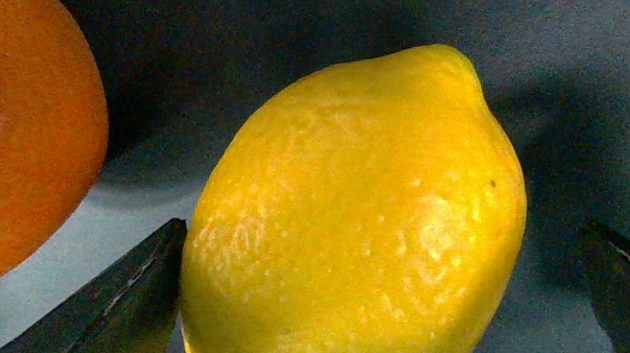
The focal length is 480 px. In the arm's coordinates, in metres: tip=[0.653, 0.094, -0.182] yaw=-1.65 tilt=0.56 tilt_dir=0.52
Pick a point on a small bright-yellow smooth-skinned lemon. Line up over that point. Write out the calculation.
Small bright-yellow smooth-skinned lemon: at (352, 247)
Going straight down, the gripper lands at: (378, 239)
Gap right in the picture: about 0.003 m
Gap up in the picture: about 0.006 m
Picture right, in the arm's axes = (cos(yaw), sin(yaw)) = (cos(-1.65), sin(-1.65)) = (-0.079, -0.997)
Picture up, in the arm's axes = (-sin(yaw), cos(yaw)) = (0.997, -0.079)
Move = gap right * picture right + gap up * picture up = 0.003 * (-0.079, -0.997) + 0.006 * (0.997, -0.079) = (0.006, -0.003) m
Target = tip + move = (0.653, 0.094) + (0.006, -0.003) = (0.659, 0.091) m
Length of the move = sqrt(0.006^2 + (-0.003)^2) = 0.007 m
Lined up before the move (within 0.02 m)? 0.007 < 0.02, so yes
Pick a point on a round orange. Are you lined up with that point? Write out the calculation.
Round orange: at (16, 103)
Going straight down, the gripper lands at: (378, 239)
Gap right in the picture: about -0.074 m
Gap up in the picture: about 0.026 m
Picture right, in the arm's axes = (cos(yaw), sin(yaw)) = (cos(-1.65), sin(-1.65)) = (-0.079, -0.997)
Picture up, in the arm's axes = (-sin(yaw), cos(yaw)) = (0.997, -0.079)
Move = gap right * picture right + gap up * picture up = -0.074 * (-0.079, -0.997) + 0.026 * (0.997, -0.079) = (0.032, 0.072) m
Target = tip + move = (0.653, 0.094) + (0.032, 0.072) = (0.685, 0.166) m
Length of the move = sqrt(0.032^2 + 0.072^2) = 0.079 m
Lined up (within 0.02 m)? 0.079 >= 0.02, so no
